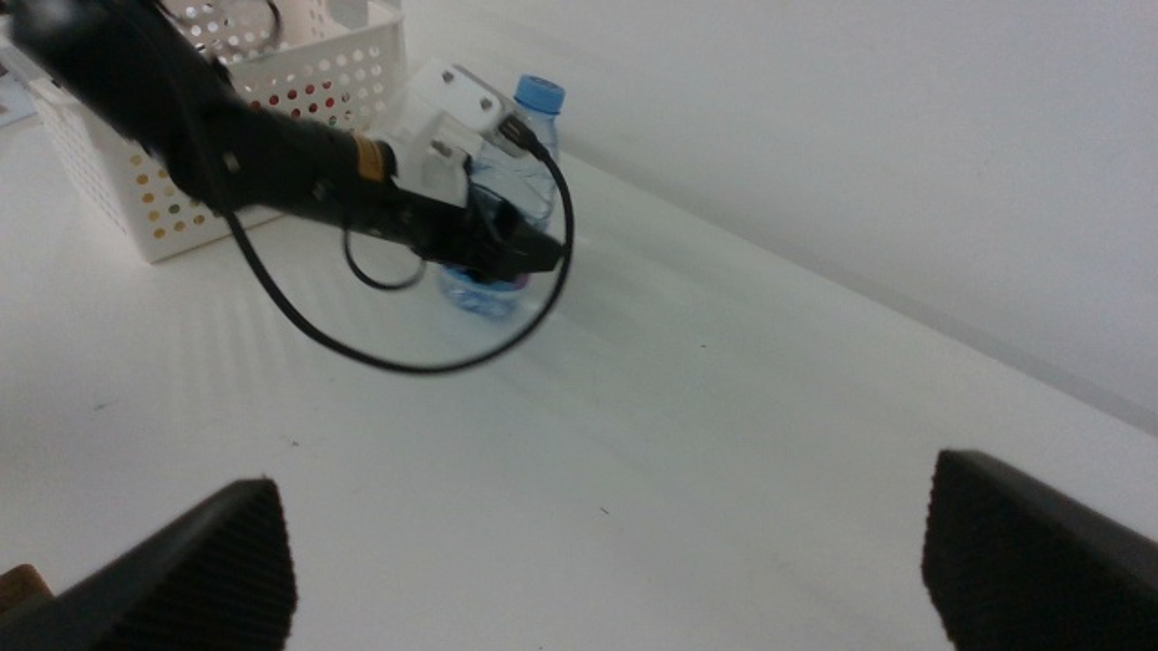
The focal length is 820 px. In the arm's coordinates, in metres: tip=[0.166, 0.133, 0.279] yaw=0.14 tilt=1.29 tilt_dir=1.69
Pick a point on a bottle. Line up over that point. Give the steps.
Bottle: pixel (509, 178)
Going straight down, the gripper lands: below the image
Offset right in the image ~ -0.042 m
Offset up in the image ~ 0.391 m
Image right, in the arm's axes = (cos(yaw), sin(yaw)) = (cos(0.14), sin(0.14)) = (0.990, 0.140)
Image up, in the arm's axes = (-sin(yaw), cos(yaw)) = (-0.140, 0.990)
Move = offset right * image right + offset up * image up = -0.042 * (0.990, 0.140) + 0.391 * (-0.140, 0.990) = (-0.096, 0.381) m
Target = tip + move = (0.166, 0.133) + (-0.096, 0.381) = (0.070, 0.514) m
Distance to move = sqrt((-0.096)**2 + 0.381**2) = 0.393 m
Lined up before the move (within 0.02 m)? 0.393 >= 0.02, so no
